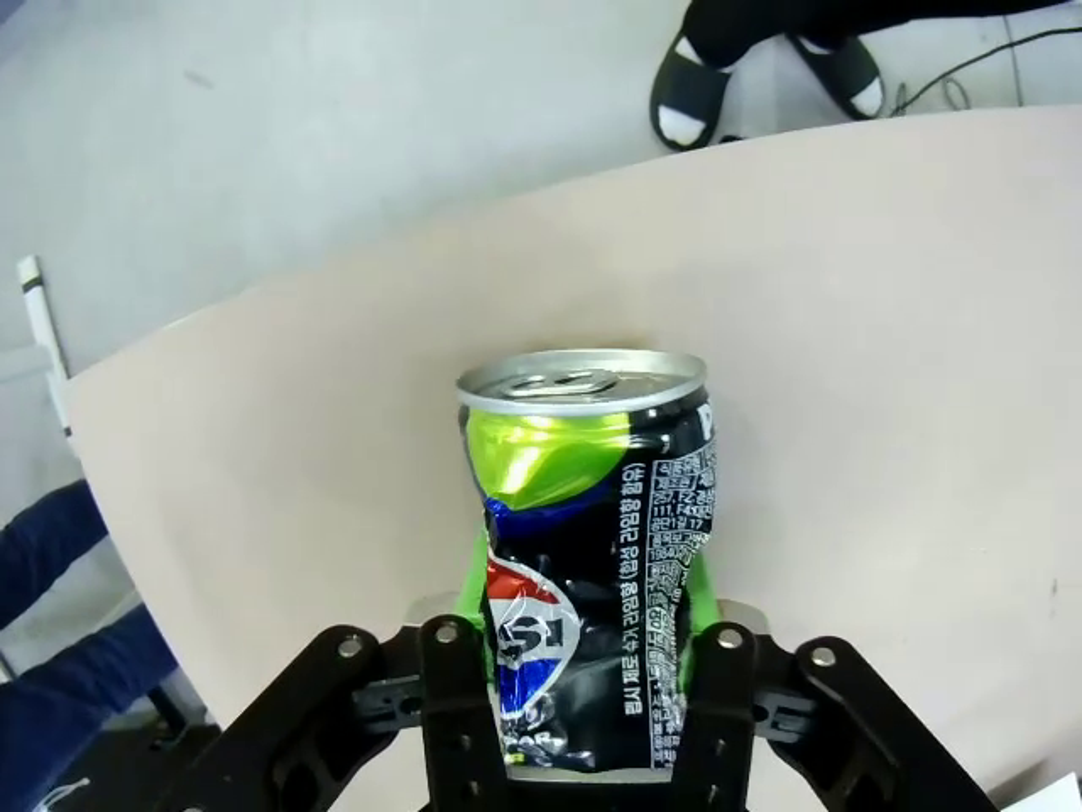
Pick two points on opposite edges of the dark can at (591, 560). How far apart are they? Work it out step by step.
True span ≈ 4.1 cm
Endpoints: (487, 566), (699, 554)
Apparent span = sqrt((699 - 487)^2 + (566 - 554)^2) = 212 px
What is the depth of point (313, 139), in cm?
95.4
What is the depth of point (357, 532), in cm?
17.0
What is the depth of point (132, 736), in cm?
122.5
